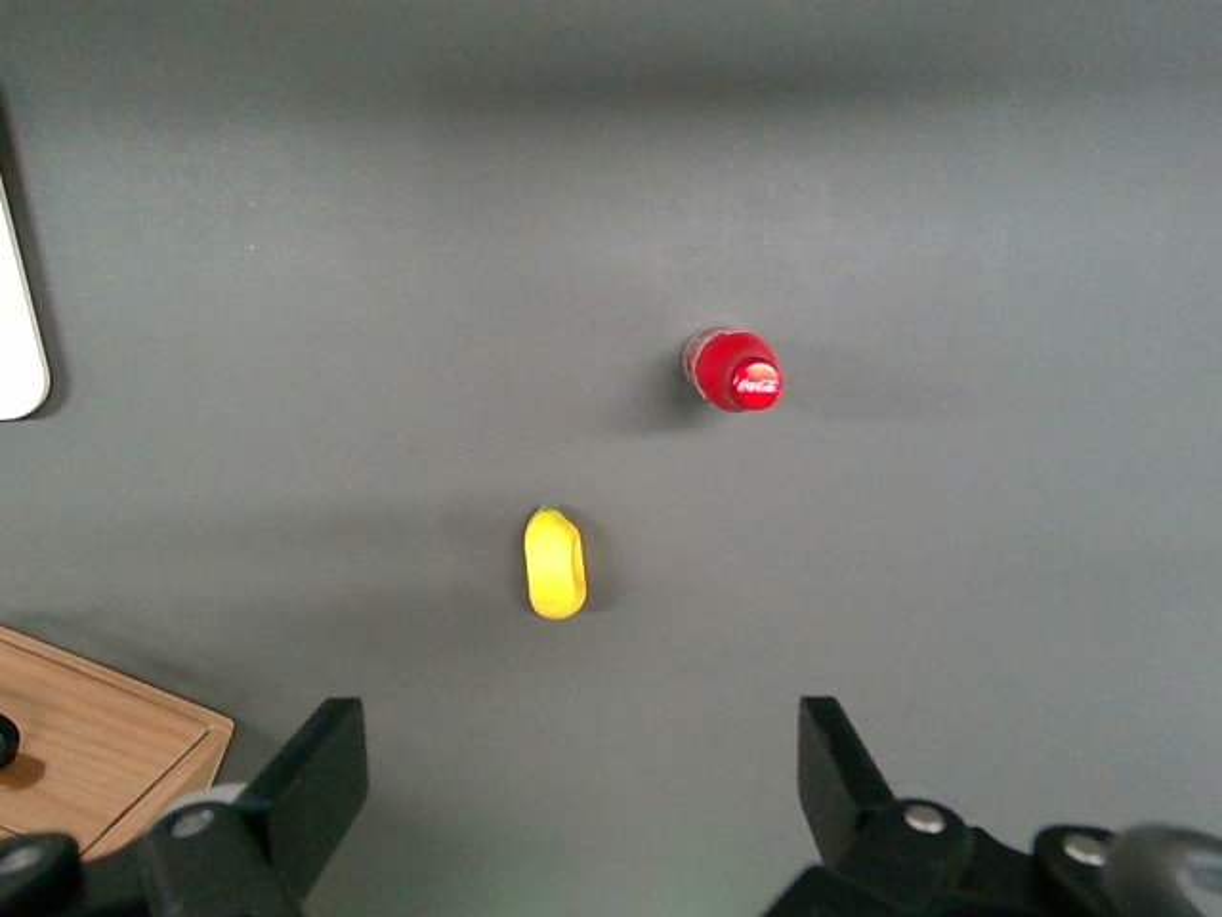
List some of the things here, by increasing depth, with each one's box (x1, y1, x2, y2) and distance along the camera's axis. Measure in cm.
1. red Coca-Cola bottle: [684, 327, 783, 413], 44.8 cm
2. yellow object: [525, 506, 586, 619], 55.1 cm

